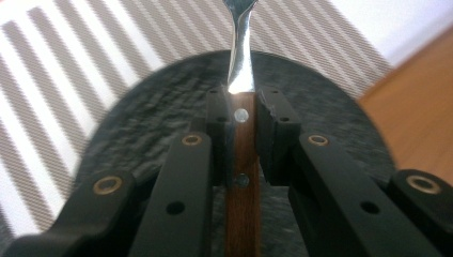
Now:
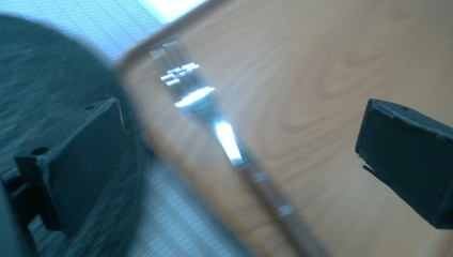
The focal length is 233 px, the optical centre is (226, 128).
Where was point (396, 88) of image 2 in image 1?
out of view
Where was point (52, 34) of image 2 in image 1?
[309, 74]
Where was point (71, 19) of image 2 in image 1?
[295, 49]
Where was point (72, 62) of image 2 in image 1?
[325, 102]
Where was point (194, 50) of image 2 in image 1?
[418, 89]
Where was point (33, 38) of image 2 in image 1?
[292, 76]
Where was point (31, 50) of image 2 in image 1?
[289, 88]
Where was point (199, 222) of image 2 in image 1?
out of view
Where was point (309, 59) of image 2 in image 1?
out of view
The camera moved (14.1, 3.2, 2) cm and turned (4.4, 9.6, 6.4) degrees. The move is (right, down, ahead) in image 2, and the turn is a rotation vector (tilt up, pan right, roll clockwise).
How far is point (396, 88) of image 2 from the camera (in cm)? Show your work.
Match in image 1: out of view, so can't triangulate
Depth ≈ 21.0 cm
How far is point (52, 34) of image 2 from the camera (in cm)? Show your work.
Match in image 1: (309, 74)
Lens distortion: small
With the camera's turn undone = (309, 74) rotated by (-4.4, -9.6, -6.4) degrees = (261, 88)
Parallax in x = 261 - 52 = 209 px
Pixels from centre = 261 - 226 = 35 px
Depth = (focal length × move right - pixels from centre × move ahead) / parallax = (233 × 14.1 - 35 × 2) / 209 = (3285.3 - 70) / 209 = 3215.3 / 209 = 15.4 cm
